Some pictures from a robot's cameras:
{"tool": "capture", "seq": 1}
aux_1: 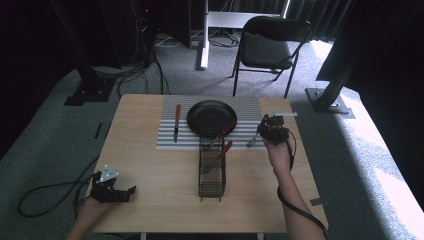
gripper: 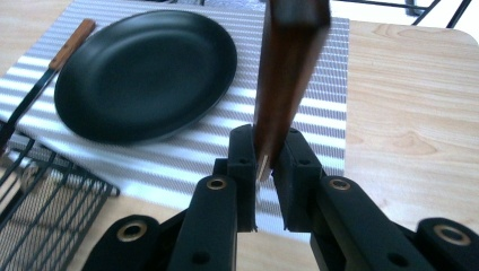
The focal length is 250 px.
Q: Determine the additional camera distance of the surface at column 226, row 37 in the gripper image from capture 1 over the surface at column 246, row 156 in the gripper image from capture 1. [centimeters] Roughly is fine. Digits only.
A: 22
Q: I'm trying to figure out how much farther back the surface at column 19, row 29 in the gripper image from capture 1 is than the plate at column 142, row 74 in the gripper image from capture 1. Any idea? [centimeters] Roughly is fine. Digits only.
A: 9
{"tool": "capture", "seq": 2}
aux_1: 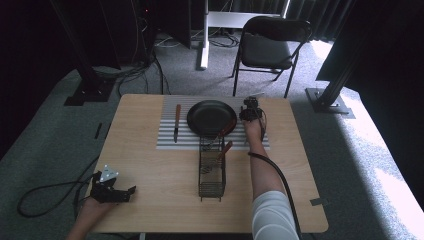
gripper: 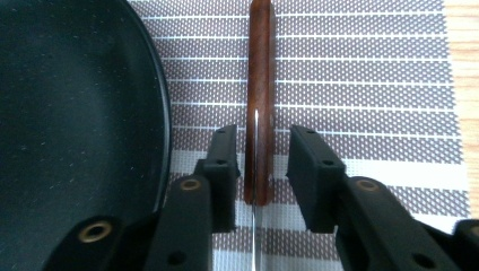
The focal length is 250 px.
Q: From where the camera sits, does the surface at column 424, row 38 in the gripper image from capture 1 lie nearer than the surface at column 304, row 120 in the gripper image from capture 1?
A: nope
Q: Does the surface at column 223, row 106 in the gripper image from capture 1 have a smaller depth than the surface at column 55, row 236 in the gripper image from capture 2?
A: nope
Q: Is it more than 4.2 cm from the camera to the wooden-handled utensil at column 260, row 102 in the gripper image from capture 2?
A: yep
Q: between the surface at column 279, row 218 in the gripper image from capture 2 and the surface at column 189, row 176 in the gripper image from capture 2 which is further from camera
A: surface at column 279, row 218 in the gripper image from capture 2
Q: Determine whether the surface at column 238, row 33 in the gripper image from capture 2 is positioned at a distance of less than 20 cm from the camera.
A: yep
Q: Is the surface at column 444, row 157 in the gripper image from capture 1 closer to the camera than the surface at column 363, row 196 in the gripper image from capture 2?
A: nope
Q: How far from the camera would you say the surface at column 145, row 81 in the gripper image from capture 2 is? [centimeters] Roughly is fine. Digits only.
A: 11
